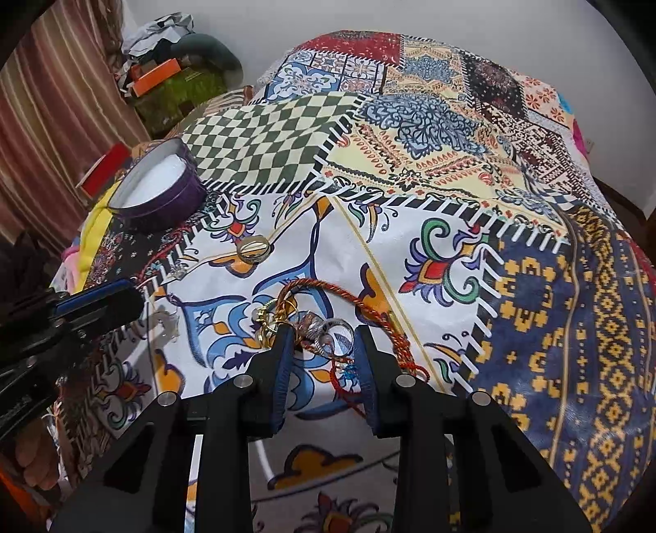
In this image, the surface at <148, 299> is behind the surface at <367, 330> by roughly 3.3 cm.
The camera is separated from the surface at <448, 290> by 11.6 cm.
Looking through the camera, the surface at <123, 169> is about 61.8 cm away.
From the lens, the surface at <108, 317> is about 8.8 cm away.
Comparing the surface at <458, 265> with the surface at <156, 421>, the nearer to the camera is the surface at <156, 421>.
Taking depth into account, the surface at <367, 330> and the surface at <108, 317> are 12.4 cm apart.
